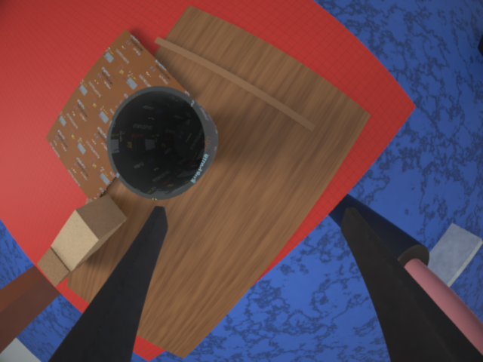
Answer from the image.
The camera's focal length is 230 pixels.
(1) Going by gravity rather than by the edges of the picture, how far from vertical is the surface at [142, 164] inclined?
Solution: About 4°.
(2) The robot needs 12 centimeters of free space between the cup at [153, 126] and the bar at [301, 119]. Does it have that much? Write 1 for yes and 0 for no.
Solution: 0
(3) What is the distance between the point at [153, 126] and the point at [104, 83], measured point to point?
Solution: About 13 centimeters.
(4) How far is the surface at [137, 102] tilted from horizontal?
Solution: About 89°.
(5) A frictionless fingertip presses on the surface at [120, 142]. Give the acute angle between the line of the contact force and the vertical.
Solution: About 89°.
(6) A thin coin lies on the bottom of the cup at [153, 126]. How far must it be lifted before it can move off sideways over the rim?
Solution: About 12 centimeters.
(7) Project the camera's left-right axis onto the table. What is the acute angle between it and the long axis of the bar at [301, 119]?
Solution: About 32°.
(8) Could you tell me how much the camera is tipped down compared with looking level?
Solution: About 78°.
